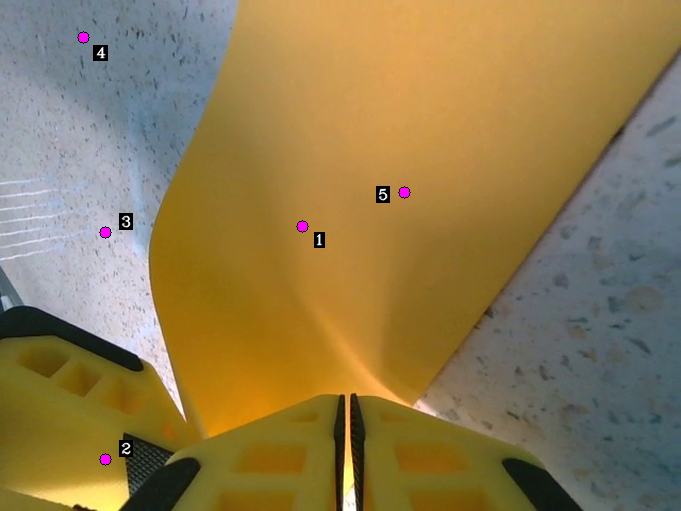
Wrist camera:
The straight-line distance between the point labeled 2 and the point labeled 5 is 3.8 inches.
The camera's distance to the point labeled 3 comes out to 8.8 inches.
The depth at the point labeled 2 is 4.0 inches.
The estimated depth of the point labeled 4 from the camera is 7.1 inches.
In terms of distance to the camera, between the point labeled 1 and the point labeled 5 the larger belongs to the point labeled 1.
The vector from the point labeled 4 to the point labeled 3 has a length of 3.7 inches.
